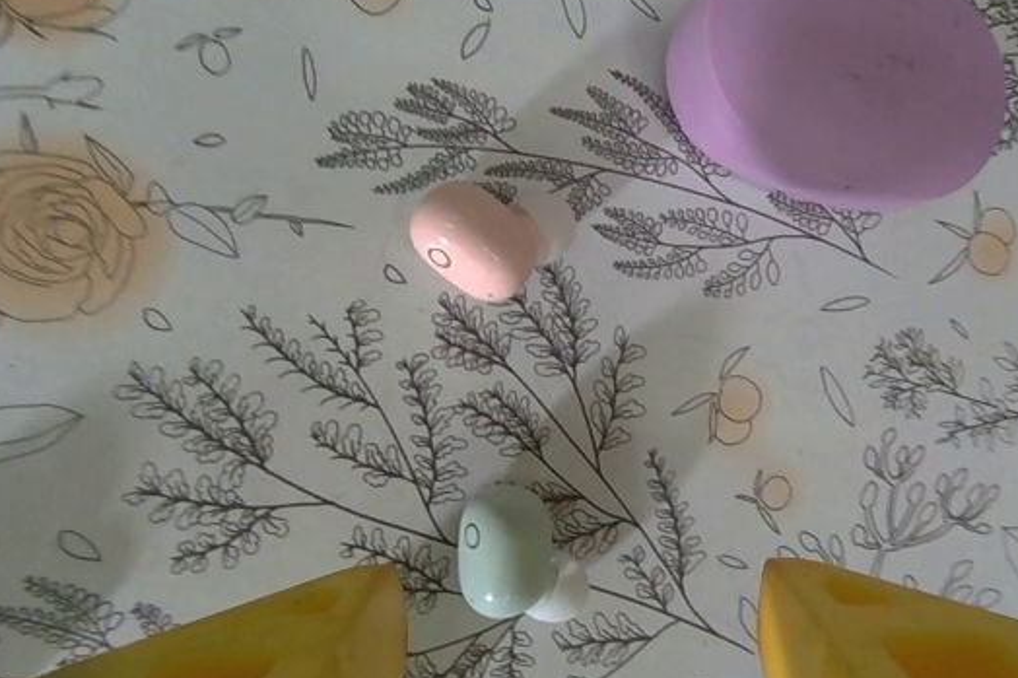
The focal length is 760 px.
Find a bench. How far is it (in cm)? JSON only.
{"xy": [181, 80], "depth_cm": 12.0}
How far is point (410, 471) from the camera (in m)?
0.131
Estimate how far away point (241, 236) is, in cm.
12.3
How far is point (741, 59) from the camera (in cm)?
11.9
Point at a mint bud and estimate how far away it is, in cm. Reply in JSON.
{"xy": [506, 546], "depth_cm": 12.5}
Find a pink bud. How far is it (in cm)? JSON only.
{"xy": [473, 241], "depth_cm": 11.9}
